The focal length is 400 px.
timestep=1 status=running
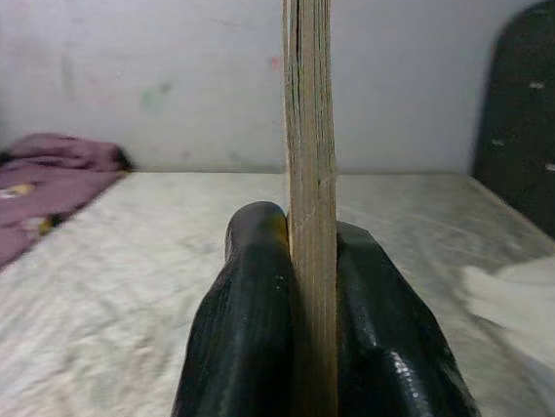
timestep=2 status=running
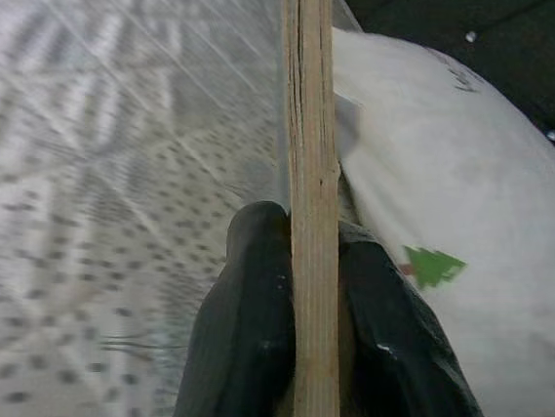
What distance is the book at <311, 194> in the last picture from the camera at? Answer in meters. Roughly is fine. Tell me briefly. 0.07 m from the camera.
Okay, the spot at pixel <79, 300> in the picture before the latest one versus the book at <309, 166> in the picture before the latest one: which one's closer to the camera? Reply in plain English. the book at <309, 166> in the picture before the latest one
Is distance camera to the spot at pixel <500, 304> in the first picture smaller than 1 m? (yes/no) Yes.
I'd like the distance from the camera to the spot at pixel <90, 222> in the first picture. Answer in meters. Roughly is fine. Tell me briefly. Somewhere near 1.10 m.
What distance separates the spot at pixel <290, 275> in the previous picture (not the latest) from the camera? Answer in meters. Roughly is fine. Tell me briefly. Approximately 0.07 m.
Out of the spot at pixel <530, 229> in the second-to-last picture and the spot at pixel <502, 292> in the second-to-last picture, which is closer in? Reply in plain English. The spot at pixel <502, 292> in the second-to-last picture, by the look of it.
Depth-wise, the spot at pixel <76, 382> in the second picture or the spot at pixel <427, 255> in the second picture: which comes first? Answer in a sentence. I'd say the spot at pixel <76, 382> in the second picture.
